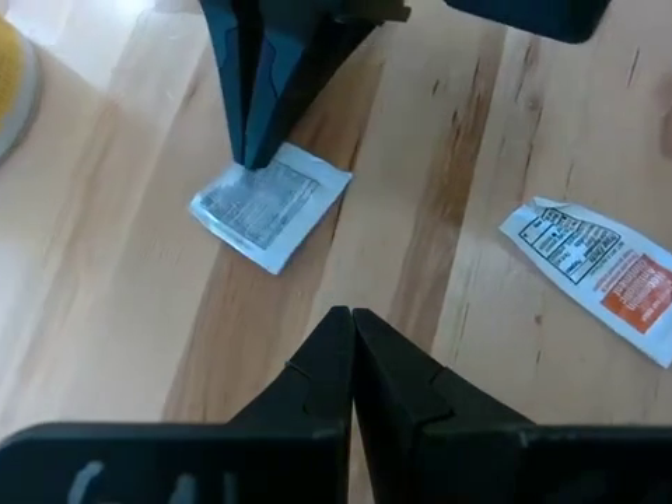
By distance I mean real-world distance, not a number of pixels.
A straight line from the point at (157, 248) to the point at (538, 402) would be 15 cm long.
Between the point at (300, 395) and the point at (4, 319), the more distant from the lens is the point at (4, 319).
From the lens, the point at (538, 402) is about 14 cm away.
